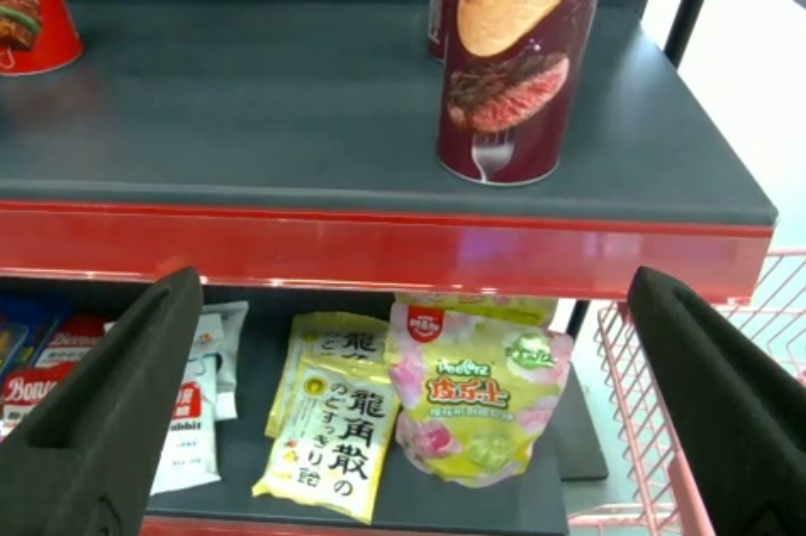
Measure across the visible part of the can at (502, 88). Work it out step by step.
True span ≈ 5.9 cm
Endpoints: (443, 83), (573, 95)
Span in pixels = √((573 − 443)² + (95 − 83)²) = 131 px
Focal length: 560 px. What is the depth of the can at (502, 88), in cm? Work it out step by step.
Distance = focal length × true span ÷ span in pixels = 560 × 5.9 ÷ 131 = 25.2 cm
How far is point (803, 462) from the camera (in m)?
0.075
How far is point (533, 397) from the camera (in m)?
0.513
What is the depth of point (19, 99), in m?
0.358
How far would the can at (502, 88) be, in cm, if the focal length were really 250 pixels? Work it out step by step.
Distance = focal length × true span ÷ span in pixels = 250 × 5.9 ÷ 131 = 11.3 cm
